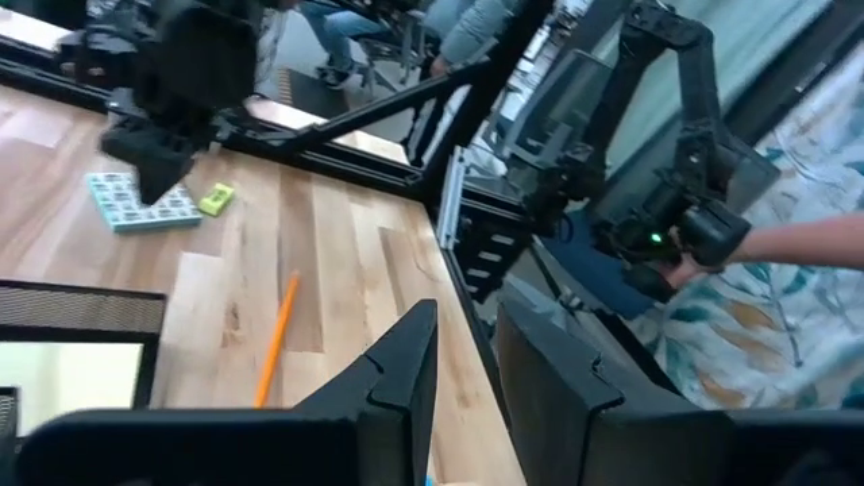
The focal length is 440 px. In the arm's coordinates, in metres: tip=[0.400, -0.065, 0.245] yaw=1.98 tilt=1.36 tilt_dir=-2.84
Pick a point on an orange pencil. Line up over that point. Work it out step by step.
Orange pencil: pixel (272, 363)
Where the gripper would land: below the image
Error right in the image ≈ -0.041 m
Error up in the image ≈ 0.169 m
Image right, in the arm's axes = (cos(yaw), sin(yaw)) = (cos(1.98), sin(1.98)) = (-0.398, 0.917)
Image up, in the arm's axes = (-sin(yaw), cos(yaw)) = (-0.917, -0.398)
Move = error right · image right + error up · image up = -0.041 · (-0.398, 0.917) + 0.169 · (-0.917, -0.398) = (-0.139, -0.105) m
New position = tip + move = (0.400, -0.065) + (-0.139, -0.105) = (0.261, -0.170) m
Distance to move = √((-0.139)² + (-0.105)²) = 0.174 m
Lined up to begin with (within 0.02 m)? 0.174 ≥ 0.02, so no
